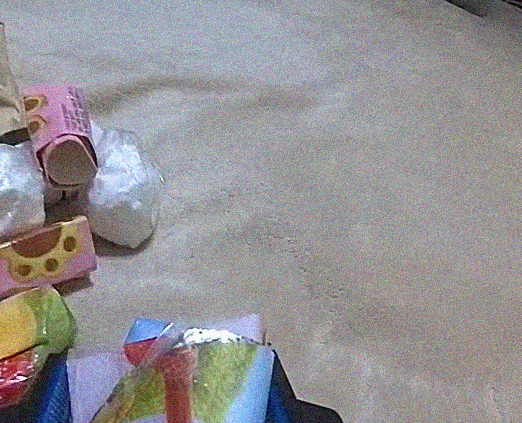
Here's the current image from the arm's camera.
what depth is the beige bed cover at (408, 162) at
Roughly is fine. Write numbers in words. Fifteen inches.
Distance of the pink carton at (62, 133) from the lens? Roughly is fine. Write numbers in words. Nine inches.
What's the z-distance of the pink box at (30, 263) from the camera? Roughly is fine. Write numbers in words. Eight inches.
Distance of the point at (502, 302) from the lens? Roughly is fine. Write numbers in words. Eleven inches.
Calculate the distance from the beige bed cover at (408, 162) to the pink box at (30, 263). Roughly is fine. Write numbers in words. Eleven inches.
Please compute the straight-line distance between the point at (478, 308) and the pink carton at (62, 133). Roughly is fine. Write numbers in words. Ten inches.
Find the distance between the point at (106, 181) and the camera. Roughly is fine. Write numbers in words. Nine inches.
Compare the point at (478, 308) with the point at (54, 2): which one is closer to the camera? The point at (478, 308).
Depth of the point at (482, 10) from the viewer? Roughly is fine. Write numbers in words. Forty-seven inches.
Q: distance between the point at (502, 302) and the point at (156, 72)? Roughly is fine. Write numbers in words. Twelve inches.
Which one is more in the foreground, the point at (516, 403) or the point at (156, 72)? The point at (516, 403).
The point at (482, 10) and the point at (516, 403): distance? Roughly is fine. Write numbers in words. Fifty inches.
